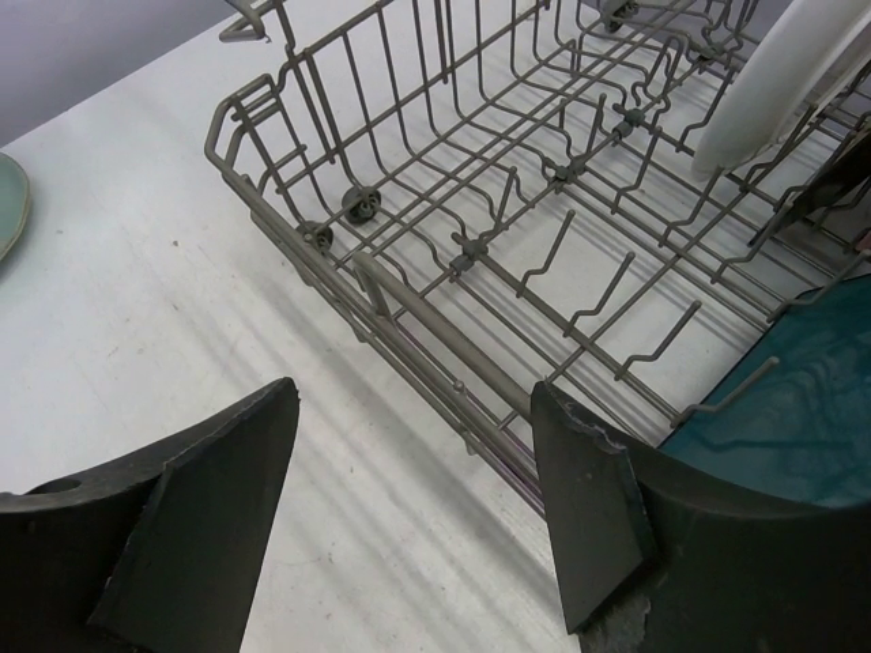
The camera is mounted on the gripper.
Is the white plate at (814, 48) on the gripper's right or left side? Format: JSON
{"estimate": "right"}
Lateral offset, tool tip to the dish rack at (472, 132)? I need it in m. A rough figure will do. Format: JSON Count right as positive.
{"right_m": 0.04}
Distance from the jaw tips to the dish rack along the approach axis? I need it in m. A rough figure will do. Format: JSON
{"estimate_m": 0.38}
How much does the wrist need to advance for the fingertips to be even with the white plate at (814, 48)? I need it in m. A rough figure will do. Format: JSON
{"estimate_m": 0.20}
